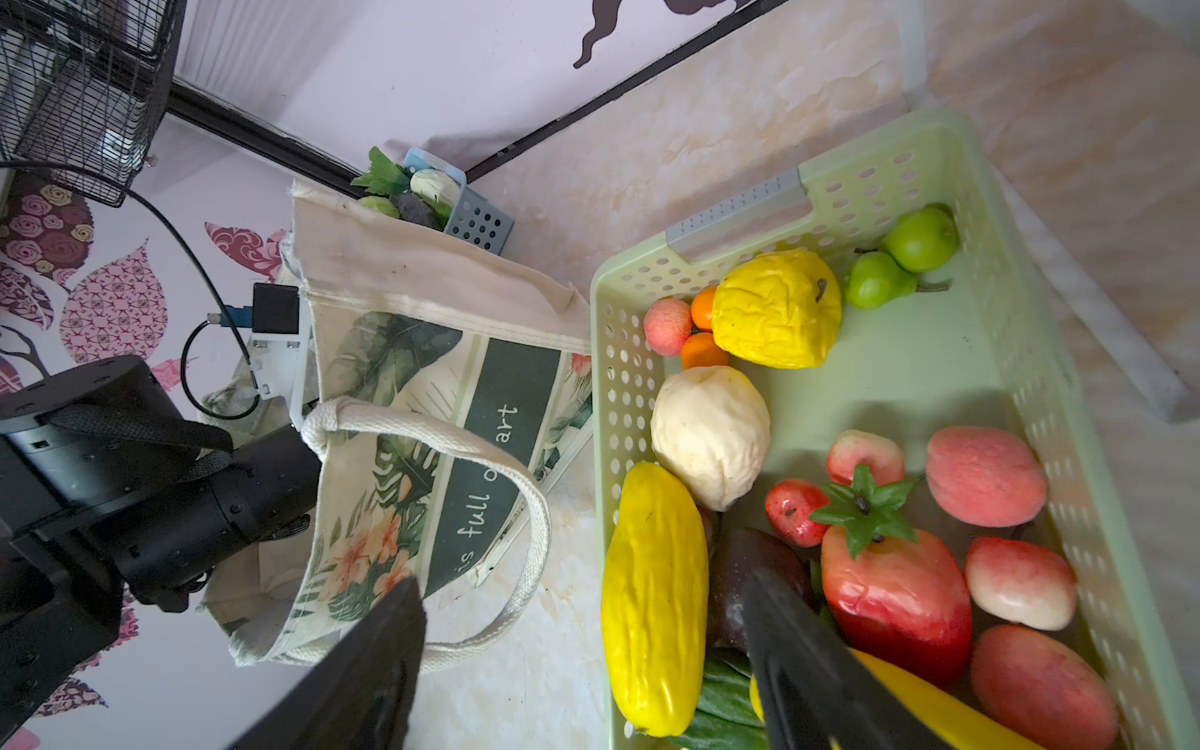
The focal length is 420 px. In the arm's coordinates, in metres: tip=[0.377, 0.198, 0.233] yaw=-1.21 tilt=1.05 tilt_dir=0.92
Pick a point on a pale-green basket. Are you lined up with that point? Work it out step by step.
Pale-green basket: pixel (1013, 260)
Spot straight below the gripper: (820, 551)
Gap right in the image: about 0.102 m
Gap up in the image: about 0.100 m
Image right, in the arm's axes = (cos(yaw), sin(yaw)) = (cos(-1.21), sin(-1.21)) = (0.353, -0.936)
Image up, in the arm's axes = (-sin(yaw), cos(yaw)) = (0.936, 0.353)
Move = gap right * image right + gap up * image up = 0.102 * (0.353, -0.936) + 0.100 * (0.936, 0.353) = (0.130, -0.060) m
Goal = tip + move = (0.377, 0.198) + (0.130, -0.060) = (0.507, 0.138) m
Length of the move = sqrt(0.130^2 + (-0.060)^2) = 0.143 m
Lined up (within 0.02 m)? 0.143 >= 0.02, so no
